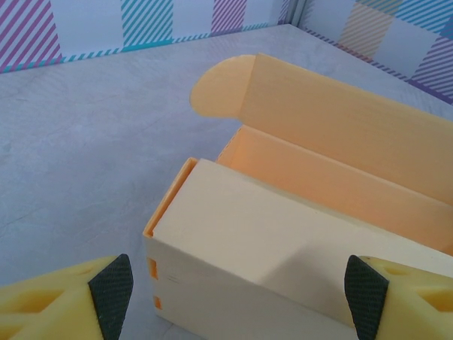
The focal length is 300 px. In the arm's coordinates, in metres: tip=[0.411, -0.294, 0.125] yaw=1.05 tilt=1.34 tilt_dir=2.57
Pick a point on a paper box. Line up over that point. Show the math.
Paper box: pixel (300, 235)
Where the gripper would land: (235, 279)
Gap right in the picture ≈ 0.022 m
Gap up in the picture ≈ 0.015 m
Picture right, in the arm's axes = (cos(yaw), sin(yaw)) = (cos(1.05), sin(1.05)) = (0.498, 0.867)
Picture up, in the arm's axes = (-sin(yaw), cos(yaw)) = (-0.867, 0.498)
Move = gap right * picture right + gap up * picture up = 0.022 * (0.498, 0.867) + 0.015 * (-0.867, 0.498) = (-0.002, 0.027) m
New position = tip + move = (0.411, -0.294) + (-0.002, 0.027) = (0.409, -0.267) m
Length of the move = sqrt((-0.002)^2 + 0.027^2) = 0.027 m
Lined up before the move (within 0.02 m)? 0.027 >= 0.02, so no
